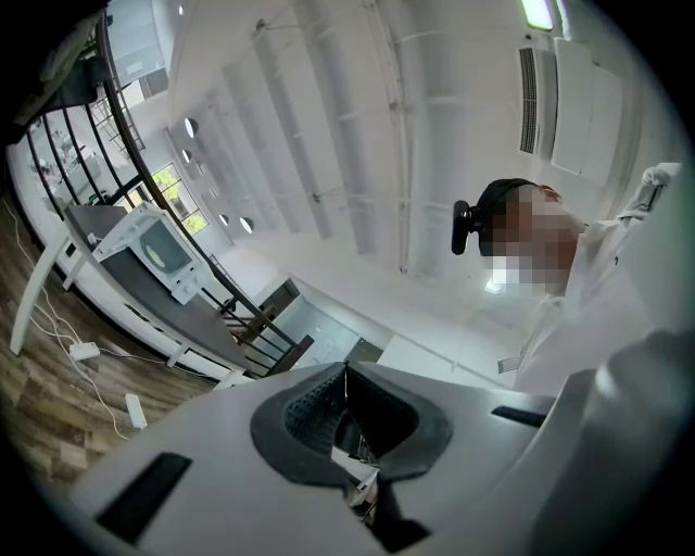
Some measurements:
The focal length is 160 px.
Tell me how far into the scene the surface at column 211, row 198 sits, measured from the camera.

Approximately 5.61 m.

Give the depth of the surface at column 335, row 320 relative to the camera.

Approximately 5.52 m.

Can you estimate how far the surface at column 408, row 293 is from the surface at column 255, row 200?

Approximately 6.19 m.

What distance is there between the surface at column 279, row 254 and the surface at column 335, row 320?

Approximately 2.92 m.

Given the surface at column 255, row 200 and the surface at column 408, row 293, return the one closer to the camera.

The surface at column 408, row 293.

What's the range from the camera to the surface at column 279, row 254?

Approximately 5.26 m.

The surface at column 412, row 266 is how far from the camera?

Approximately 3.26 m.

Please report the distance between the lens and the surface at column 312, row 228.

Approximately 5.04 m.

